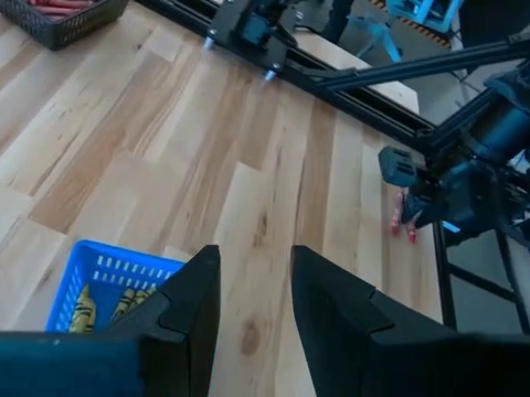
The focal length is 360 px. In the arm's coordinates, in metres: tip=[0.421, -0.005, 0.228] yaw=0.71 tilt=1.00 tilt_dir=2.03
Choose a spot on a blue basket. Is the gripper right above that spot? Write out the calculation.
Blue basket: pixel (105, 266)
Where the gripper would land: (135, 378)
Gap right in the image ≈ -0.041 m
Gap up in the image ≈ 0.076 m
Image right, in the arm's axes = (cos(yaw), sin(yaw)) = (cos(0.71), sin(0.71)) = (0.758, 0.652)
Image up, in the arm's axes = (-sin(yaw), cos(yaw)) = (-0.652, 0.758)
Move = gap right · image right + gap up · image up = -0.041 · (0.758, 0.652) + 0.076 · (-0.652, 0.758) = (-0.081, 0.031) m
Goal = tip + move = (0.421, -0.005) + (-0.081, 0.031) = (0.340, 0.026) m
Distance to move = √((-0.081)² + 0.031²) = 0.087 m
Lined up (within 0.02 m)? 0.087 ≥ 0.02, so no
